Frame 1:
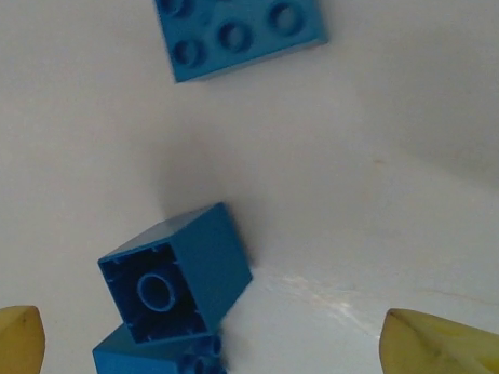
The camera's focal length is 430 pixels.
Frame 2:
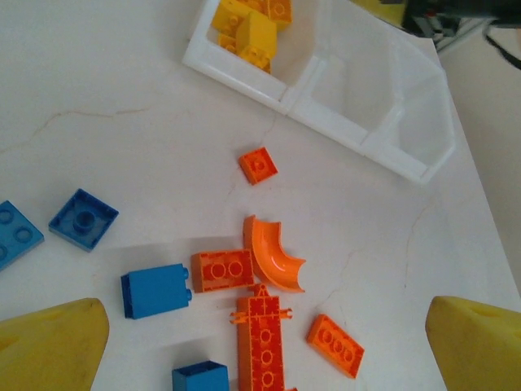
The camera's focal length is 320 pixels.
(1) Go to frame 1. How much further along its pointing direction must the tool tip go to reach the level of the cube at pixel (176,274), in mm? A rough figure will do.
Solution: 37
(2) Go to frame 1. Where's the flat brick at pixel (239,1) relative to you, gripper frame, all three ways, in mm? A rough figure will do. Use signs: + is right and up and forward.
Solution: 8, 62, 64
